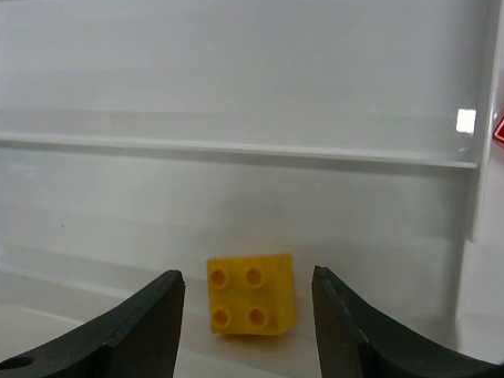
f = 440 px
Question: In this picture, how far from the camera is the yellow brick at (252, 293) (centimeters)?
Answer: about 17.7 centimeters

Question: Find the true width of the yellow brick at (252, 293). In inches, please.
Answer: about 1.4 inches

